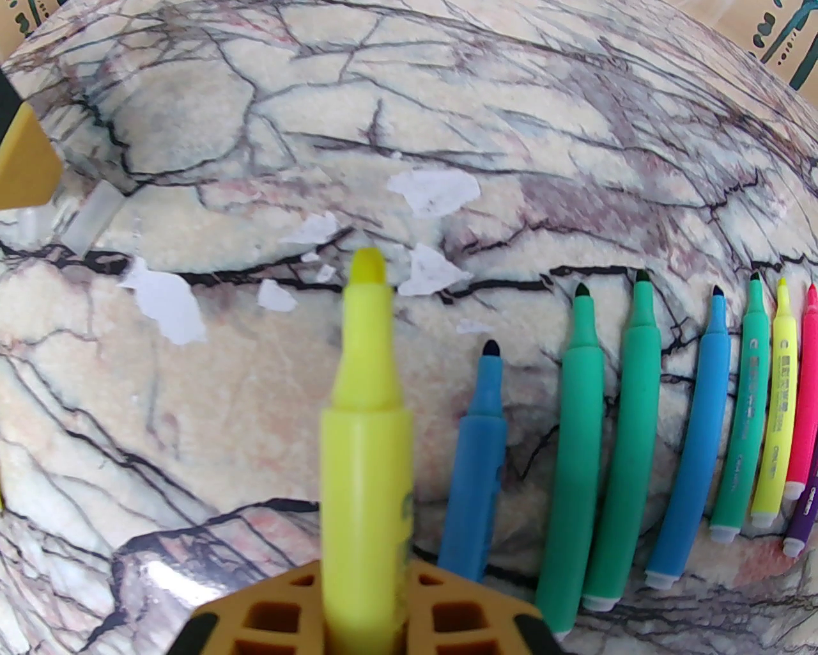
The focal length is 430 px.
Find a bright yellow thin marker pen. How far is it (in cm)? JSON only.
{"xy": [367, 421], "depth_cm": 5.6}
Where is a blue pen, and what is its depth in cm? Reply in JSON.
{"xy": [677, 535], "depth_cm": 10.2}
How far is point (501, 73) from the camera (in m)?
0.186
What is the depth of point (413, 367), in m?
0.140
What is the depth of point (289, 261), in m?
0.156
